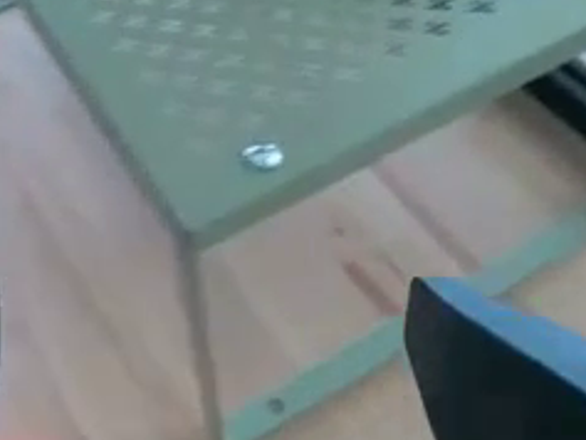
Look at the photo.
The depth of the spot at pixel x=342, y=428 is 33.2 cm.
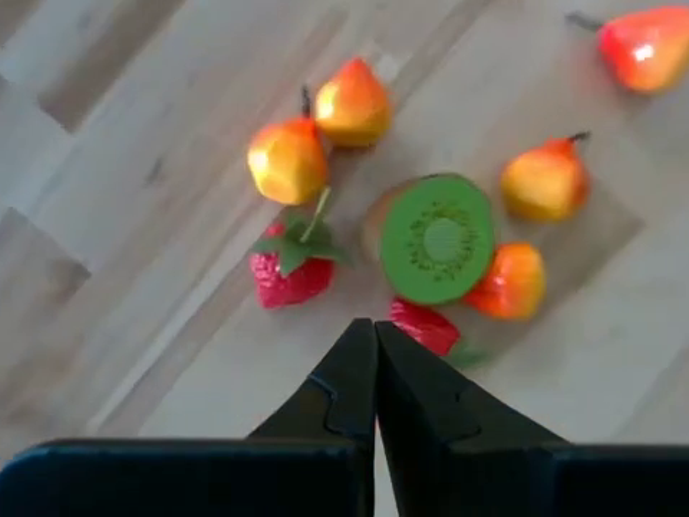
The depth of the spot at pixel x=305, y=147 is 17.2 cm.
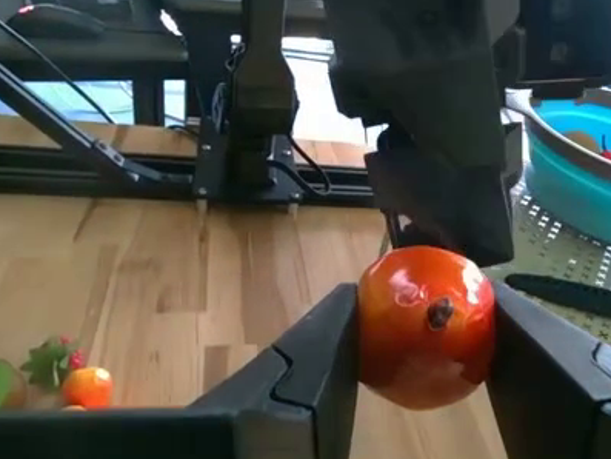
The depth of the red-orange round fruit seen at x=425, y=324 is 8.5 cm.
